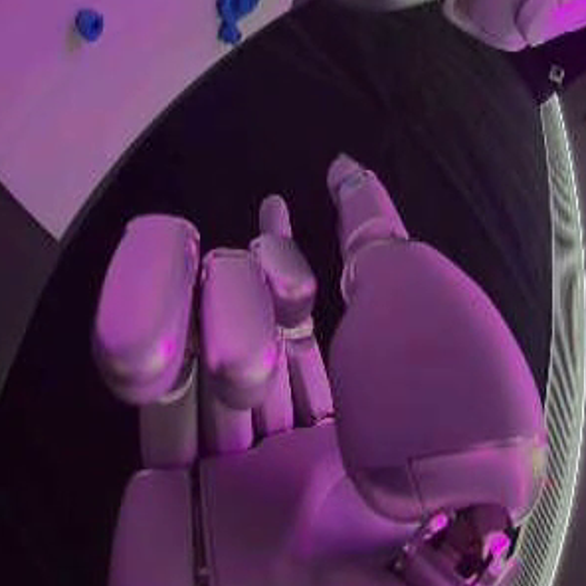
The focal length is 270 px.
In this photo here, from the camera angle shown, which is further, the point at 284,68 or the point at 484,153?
the point at 484,153

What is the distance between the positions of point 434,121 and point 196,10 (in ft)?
3.396

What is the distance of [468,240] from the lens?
2.734 feet

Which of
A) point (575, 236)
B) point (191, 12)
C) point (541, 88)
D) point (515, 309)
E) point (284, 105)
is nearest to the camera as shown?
point (191, 12)

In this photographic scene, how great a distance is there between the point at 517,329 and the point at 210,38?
4.131 ft

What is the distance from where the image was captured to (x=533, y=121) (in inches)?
56.19

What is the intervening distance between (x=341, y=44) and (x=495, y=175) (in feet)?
2.925

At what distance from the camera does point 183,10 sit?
16.7 cm

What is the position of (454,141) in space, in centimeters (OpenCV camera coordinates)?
(67.1, -51.5, 91.2)

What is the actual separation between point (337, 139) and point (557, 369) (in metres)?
1.421

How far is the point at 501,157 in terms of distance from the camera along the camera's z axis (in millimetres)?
1057

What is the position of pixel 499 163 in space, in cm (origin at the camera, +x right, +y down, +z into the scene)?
(105.6, -53.4, 103.3)

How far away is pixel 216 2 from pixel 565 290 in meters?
1.894

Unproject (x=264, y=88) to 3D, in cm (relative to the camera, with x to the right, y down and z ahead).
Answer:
(-9.1, -44.1, 64.1)

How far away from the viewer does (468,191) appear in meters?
0.884

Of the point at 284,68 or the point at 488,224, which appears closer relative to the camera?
the point at 284,68

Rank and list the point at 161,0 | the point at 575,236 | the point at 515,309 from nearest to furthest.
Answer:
the point at 161,0, the point at 515,309, the point at 575,236

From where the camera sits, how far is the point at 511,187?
1037 mm

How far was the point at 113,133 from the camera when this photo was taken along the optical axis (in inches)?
7.60

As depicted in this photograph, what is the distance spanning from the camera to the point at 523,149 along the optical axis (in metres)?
1.207

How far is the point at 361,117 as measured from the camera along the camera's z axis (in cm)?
75.4

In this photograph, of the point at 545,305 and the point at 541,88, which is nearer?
the point at 545,305

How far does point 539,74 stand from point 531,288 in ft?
7.062
